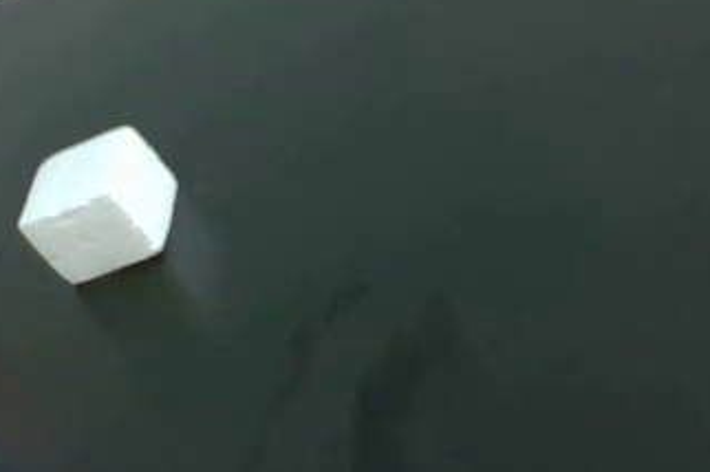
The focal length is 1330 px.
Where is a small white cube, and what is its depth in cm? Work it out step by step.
Pixel: (98, 215)
Opposite edges: (25, 236), (174, 176)
Span in the image = sqrt((174 - 25)**2 + (236 - 176)**2) = 161 px
True span ~ 5.0 cm
Distance from the camera = focal length * true span / span in the image = 1330 * 5.0 / 161 = 41.3 cm
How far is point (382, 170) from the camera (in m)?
0.367
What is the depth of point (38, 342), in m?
0.397
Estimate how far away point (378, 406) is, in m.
0.307
